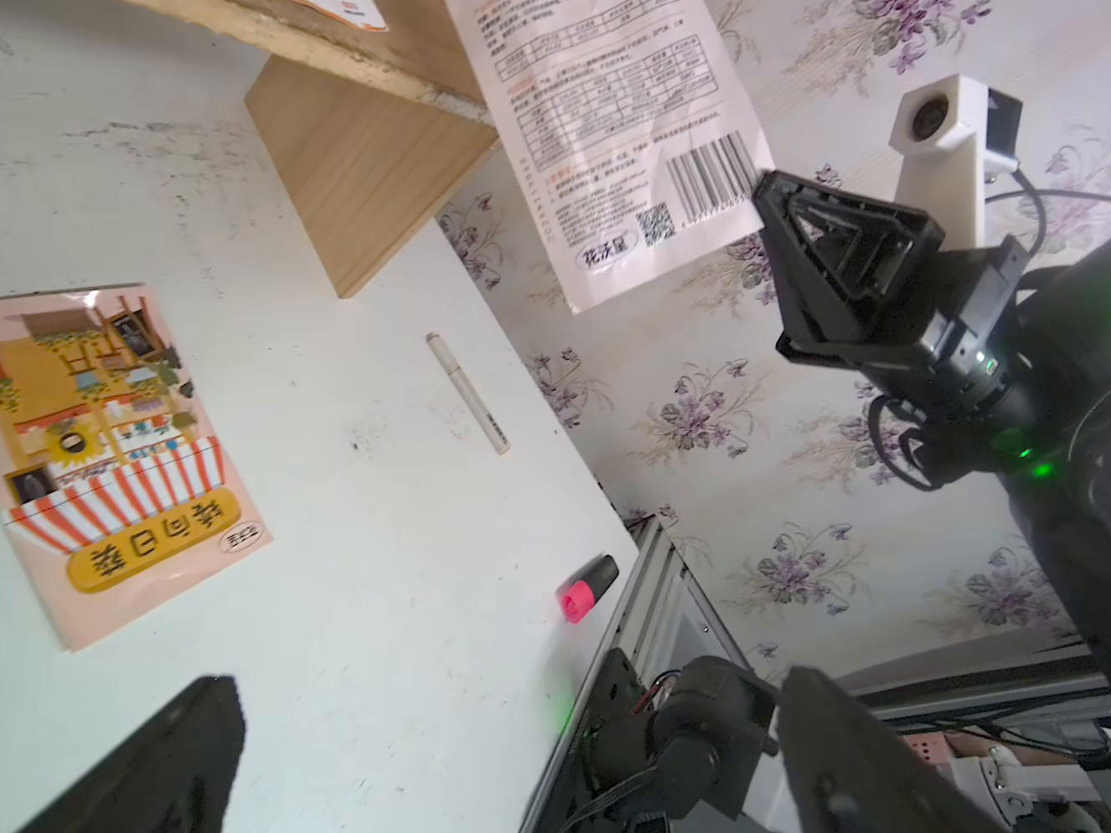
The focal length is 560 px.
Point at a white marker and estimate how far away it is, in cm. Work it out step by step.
Position in the image: (435, 342)
Opposite edges: (429, 333), (506, 451)
Span in pixels = sqrt((506 - 429)^2 + (451 - 333)^2) = 141 px
Actual span: about 13.4 cm
Distance = focal length * actual span / span in pixels = 560 * 13.4 / 141 = 53.2 cm
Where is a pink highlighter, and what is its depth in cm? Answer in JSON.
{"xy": [586, 587], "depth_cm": 54.6}
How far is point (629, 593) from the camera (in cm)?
62.7
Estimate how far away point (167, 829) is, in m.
0.078
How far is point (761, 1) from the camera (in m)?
0.563
